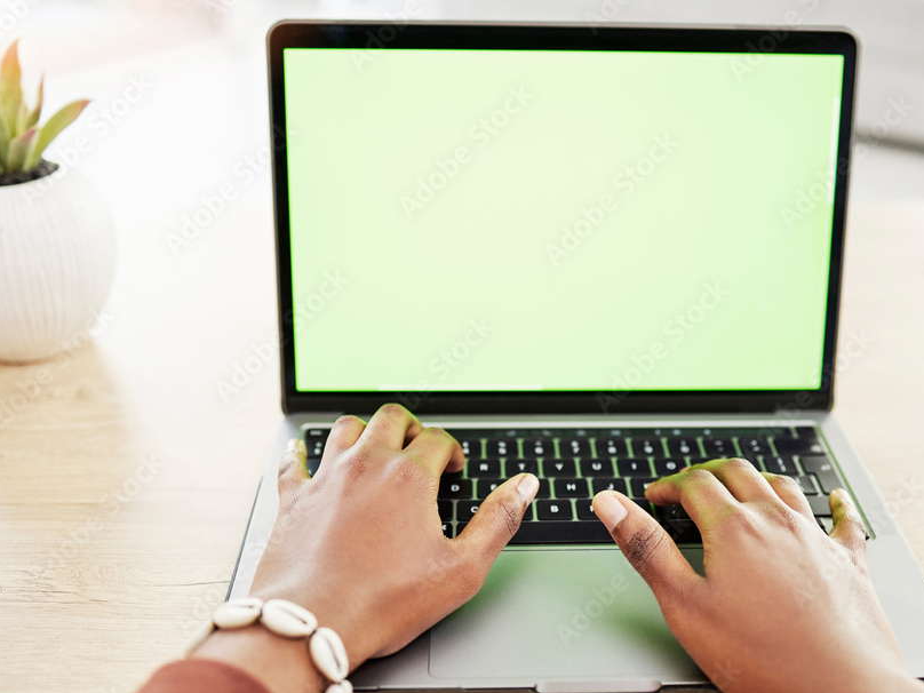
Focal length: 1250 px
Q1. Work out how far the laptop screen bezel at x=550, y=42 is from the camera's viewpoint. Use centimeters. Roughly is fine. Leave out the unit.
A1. 64

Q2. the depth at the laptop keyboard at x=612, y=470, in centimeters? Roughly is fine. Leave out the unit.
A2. 62

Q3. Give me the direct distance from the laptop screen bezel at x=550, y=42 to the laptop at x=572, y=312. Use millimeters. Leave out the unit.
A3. 140

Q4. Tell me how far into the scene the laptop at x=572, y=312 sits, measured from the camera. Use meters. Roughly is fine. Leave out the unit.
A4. 0.67

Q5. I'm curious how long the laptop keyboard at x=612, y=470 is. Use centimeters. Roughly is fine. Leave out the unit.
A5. 26

